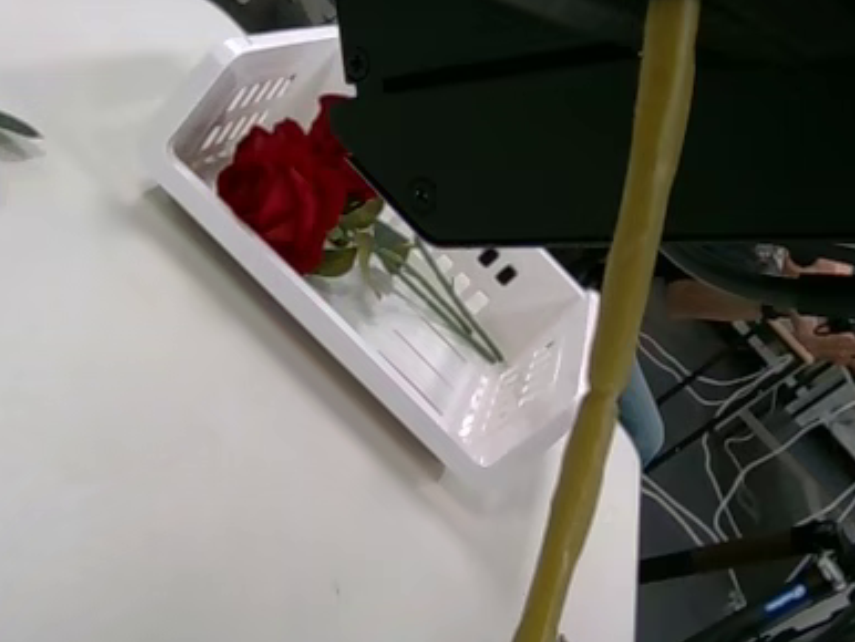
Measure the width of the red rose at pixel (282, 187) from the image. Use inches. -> 3.6 in
